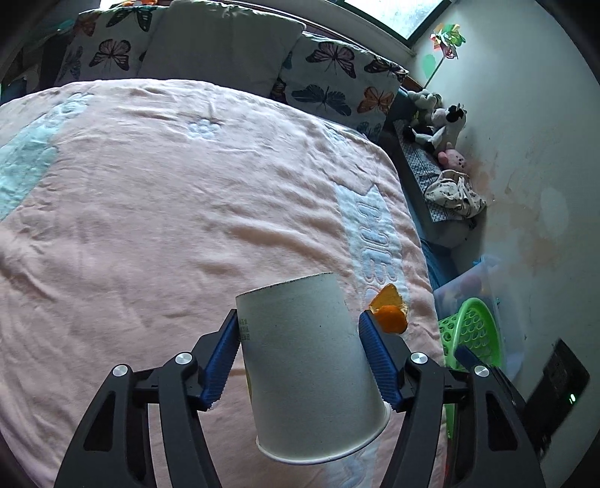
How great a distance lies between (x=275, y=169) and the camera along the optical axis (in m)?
0.252

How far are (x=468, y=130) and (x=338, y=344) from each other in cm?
137.2

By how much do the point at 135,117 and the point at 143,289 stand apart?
22.9cm

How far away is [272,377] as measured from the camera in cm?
8.6

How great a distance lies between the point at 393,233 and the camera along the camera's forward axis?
299mm

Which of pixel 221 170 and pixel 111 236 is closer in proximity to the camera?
pixel 111 236

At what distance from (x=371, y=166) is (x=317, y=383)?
0.359 meters

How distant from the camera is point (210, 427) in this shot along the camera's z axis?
121 mm

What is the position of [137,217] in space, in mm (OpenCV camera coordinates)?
(-139, -33, 161)

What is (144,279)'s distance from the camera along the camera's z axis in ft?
0.480

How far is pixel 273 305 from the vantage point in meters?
0.096

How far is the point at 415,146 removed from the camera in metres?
0.979

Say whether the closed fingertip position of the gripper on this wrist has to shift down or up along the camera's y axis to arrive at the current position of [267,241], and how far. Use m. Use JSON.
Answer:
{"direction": "up", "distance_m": 0.047}

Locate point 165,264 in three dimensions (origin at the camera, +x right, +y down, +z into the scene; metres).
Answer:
(-0.104, 0.007, 0.159)

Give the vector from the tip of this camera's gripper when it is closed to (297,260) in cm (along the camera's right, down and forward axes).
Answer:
(-0.1, -3.0, 8.2)

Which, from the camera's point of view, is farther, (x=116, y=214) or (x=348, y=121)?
(x=348, y=121)

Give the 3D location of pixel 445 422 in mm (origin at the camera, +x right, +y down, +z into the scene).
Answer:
(191, 218, 196)

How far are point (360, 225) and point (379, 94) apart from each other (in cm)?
93.5

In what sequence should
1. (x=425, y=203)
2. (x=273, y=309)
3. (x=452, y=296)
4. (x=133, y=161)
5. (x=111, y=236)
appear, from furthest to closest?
(x=425, y=203) → (x=452, y=296) → (x=133, y=161) → (x=111, y=236) → (x=273, y=309)

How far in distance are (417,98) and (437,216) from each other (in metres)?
0.687

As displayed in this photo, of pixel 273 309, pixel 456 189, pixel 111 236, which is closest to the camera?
pixel 273 309

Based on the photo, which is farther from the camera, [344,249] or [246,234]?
[344,249]

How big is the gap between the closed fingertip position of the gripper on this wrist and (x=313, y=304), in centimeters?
3.7

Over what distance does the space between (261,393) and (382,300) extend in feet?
0.537

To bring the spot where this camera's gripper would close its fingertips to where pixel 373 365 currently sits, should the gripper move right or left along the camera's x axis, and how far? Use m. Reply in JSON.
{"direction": "right", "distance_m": 0.032}

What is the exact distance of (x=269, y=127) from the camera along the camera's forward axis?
28.7cm

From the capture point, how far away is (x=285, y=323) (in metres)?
0.092
